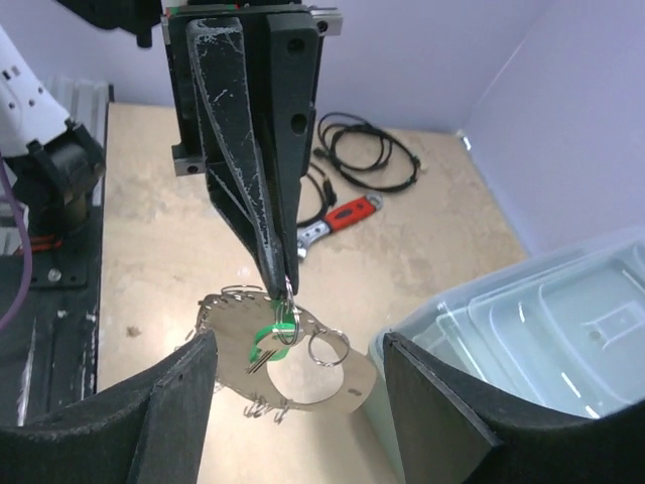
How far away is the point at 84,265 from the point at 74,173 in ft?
0.405

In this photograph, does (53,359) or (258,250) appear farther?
(53,359)

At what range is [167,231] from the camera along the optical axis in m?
0.599

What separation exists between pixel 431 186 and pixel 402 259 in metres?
0.211

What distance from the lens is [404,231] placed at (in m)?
0.749

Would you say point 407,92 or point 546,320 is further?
point 407,92

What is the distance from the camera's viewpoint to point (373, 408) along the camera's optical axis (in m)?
0.504

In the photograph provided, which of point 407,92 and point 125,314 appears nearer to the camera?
point 125,314

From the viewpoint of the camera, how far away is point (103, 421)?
6.1cm

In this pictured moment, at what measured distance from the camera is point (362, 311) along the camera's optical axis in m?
0.622

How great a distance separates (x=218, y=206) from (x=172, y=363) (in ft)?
0.494

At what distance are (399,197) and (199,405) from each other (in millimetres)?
718

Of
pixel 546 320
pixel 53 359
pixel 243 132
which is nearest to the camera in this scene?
pixel 243 132

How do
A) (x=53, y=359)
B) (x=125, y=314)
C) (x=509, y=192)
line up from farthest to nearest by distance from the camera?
(x=509, y=192) > (x=125, y=314) > (x=53, y=359)

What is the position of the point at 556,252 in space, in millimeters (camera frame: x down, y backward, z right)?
(12, -512, 270)

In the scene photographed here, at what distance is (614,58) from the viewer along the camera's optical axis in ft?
2.301

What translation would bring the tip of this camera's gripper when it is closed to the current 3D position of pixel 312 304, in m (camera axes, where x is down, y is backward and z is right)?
(0.057, -0.456, -0.006)

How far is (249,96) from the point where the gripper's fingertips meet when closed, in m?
0.107

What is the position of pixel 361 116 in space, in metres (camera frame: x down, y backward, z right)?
(-0.258, -0.909, 0.079)

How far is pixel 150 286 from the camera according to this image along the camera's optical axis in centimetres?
54.3

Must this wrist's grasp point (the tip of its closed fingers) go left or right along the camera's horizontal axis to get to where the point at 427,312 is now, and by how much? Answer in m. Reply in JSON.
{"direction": "right", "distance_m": 0.104}

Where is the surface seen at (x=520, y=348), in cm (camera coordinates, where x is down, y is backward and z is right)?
(9.3, -38.7, 17.3)

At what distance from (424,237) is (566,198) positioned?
261 millimetres

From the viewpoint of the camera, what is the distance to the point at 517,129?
0.874m

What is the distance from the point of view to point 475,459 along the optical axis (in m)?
0.066

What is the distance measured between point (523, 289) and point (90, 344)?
1.521 feet

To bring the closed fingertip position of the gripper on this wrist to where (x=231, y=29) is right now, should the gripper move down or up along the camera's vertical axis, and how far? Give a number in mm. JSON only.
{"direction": "up", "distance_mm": 112}
